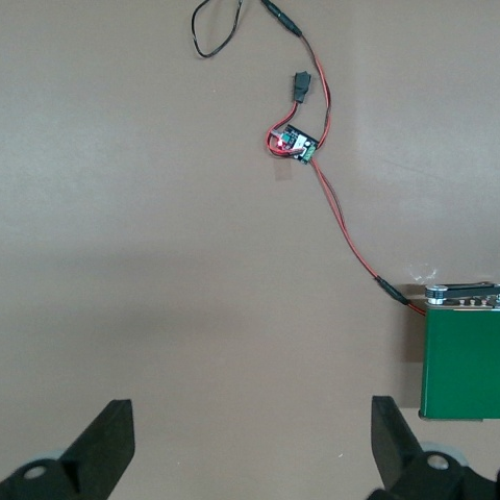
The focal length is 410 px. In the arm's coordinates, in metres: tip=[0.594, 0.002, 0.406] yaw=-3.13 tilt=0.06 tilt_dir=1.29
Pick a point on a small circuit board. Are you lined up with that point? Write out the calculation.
Small circuit board: pixel (294, 140)
Spot straight below the gripper: (278, 256)
Gap right in the picture ≈ 0.026 m
Gap up in the picture ≈ 0.159 m
Picture right, in the arm's axes = (cos(yaw), sin(yaw)) = (cos(-3.13), sin(-3.13)) = (-1.000, -0.012)
Picture up, in the arm's axes = (-sin(yaw), cos(yaw)) = (0.012, -1.000)
Move = gap right * picture right + gap up * picture up = 0.026 * (-1.000, -0.012) + 0.159 * (0.012, -1.000) = (-0.024, -0.159) m
New position = tip + move = (0.594, 0.002) + (-0.024, -0.159) = (0.570, -0.157) m
Length of the move = sqrt((-0.024)^2 + (-0.159)^2) = 0.161 m
Lined up (within 0.02 m)? 0.161 >= 0.02, so no
